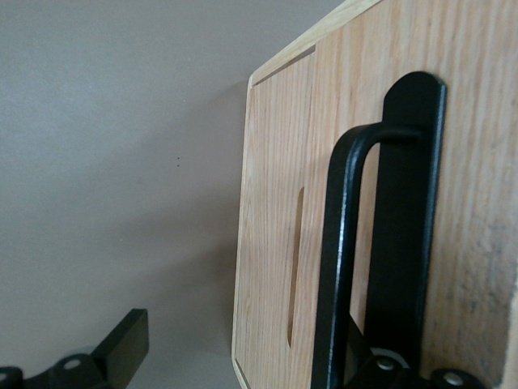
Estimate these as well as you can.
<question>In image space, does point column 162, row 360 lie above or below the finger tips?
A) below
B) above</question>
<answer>A</answer>
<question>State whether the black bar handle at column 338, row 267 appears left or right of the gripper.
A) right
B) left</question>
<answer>A</answer>
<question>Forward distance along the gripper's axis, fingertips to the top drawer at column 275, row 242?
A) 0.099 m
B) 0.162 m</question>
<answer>A</answer>
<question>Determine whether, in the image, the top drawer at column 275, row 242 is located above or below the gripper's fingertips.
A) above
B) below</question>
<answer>A</answer>
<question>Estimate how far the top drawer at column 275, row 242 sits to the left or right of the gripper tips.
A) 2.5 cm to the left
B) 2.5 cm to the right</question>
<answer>B</answer>
